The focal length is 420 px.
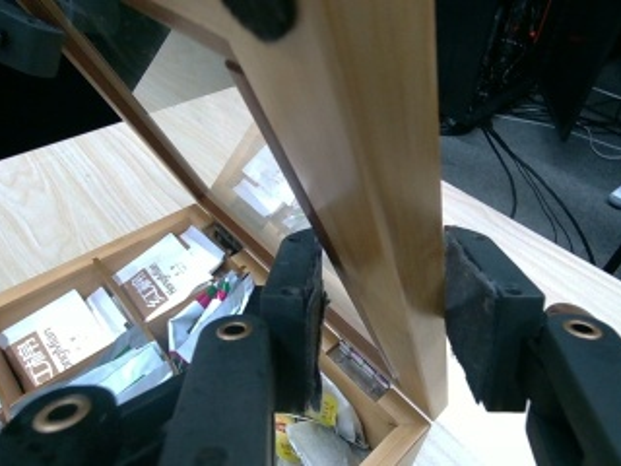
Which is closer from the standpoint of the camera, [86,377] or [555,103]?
[86,377]

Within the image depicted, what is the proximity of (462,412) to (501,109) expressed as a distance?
1890mm

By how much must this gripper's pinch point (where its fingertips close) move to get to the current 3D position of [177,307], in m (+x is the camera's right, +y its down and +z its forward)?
(-0.098, 0.037, 0.150)

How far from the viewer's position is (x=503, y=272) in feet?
0.25

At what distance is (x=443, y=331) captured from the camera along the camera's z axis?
0.12 m

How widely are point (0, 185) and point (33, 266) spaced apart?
0.474ft

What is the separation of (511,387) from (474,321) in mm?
14

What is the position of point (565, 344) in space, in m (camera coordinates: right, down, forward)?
(0.039, 0.017, 0.061)

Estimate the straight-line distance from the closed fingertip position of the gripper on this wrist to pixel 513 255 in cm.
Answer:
33.5

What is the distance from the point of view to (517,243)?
0.41 meters

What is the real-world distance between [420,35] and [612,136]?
2234 mm

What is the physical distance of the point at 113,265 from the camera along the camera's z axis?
29.8cm

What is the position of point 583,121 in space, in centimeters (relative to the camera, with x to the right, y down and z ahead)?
(126.5, -51.9, 185.1)

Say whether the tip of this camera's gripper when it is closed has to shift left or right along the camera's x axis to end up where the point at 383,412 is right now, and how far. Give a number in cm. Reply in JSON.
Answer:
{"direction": "right", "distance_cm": 2.0}

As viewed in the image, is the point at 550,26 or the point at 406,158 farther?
the point at 550,26

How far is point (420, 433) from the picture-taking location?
204mm

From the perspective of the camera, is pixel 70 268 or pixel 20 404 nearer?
pixel 20 404

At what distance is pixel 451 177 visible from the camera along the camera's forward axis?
1.56m

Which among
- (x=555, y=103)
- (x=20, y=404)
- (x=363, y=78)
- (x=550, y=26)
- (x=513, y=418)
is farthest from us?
(x=550, y=26)

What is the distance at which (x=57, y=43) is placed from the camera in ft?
0.63

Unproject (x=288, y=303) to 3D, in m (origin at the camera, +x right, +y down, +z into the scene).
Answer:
(-0.004, 0.012, 0.074)

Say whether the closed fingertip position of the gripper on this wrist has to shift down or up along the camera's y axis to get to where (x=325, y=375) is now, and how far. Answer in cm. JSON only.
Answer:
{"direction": "down", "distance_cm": 7.2}

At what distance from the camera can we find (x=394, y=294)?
0.09m

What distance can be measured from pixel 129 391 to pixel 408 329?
0.568ft

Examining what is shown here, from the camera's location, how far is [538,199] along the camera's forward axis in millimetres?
1467

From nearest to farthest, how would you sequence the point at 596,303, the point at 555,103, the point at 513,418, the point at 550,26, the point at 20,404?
the point at 20,404 → the point at 513,418 → the point at 596,303 → the point at 555,103 → the point at 550,26

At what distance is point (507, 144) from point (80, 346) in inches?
71.15
